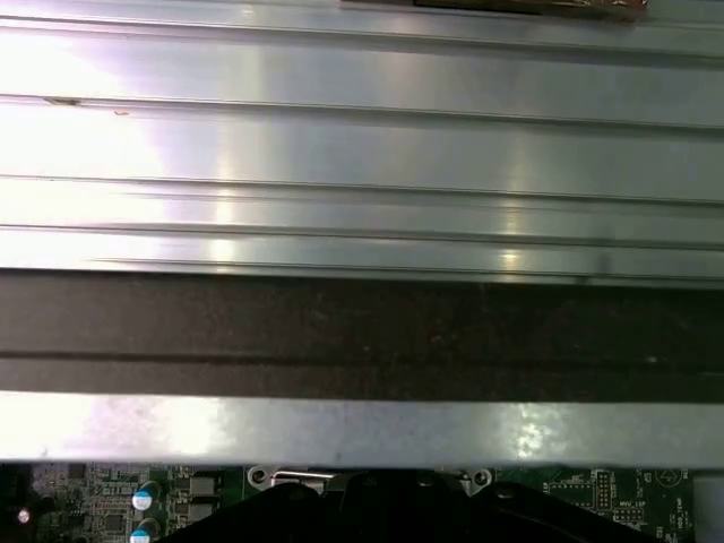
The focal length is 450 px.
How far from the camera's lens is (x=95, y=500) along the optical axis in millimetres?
182

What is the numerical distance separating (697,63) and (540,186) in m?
0.107

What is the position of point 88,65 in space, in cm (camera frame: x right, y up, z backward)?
(-13.9, 10.8, -22.5)

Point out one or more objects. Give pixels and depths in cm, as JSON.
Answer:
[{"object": "case wall", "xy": [363, 430], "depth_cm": 4.4}]

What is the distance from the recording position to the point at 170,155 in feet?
0.751

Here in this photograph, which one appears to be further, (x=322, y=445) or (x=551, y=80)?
(x=551, y=80)

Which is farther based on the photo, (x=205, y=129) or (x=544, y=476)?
(x=205, y=129)

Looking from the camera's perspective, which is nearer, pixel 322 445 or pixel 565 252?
pixel 322 445

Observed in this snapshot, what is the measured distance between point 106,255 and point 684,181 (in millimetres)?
311

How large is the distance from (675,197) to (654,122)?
0.138ft

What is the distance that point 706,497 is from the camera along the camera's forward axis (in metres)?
0.210

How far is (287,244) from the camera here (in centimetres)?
23.6

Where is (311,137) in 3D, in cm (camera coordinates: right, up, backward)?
(-2.6, 7.3, -23.3)

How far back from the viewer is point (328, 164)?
234 mm

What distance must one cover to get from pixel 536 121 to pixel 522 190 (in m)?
0.037

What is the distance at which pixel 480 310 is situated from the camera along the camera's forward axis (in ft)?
0.145

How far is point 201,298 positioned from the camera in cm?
4.3

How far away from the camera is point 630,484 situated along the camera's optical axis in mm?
194
